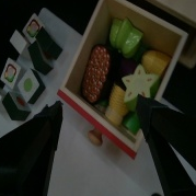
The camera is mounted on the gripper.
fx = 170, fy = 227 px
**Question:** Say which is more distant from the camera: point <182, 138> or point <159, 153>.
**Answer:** point <159, 153>

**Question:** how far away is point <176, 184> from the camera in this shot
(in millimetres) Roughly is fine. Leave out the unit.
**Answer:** 107

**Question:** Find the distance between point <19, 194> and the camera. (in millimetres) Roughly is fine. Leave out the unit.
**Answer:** 73

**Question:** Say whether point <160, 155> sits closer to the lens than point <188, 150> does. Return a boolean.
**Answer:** false

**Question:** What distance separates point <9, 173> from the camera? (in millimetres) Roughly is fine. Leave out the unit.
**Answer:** 70

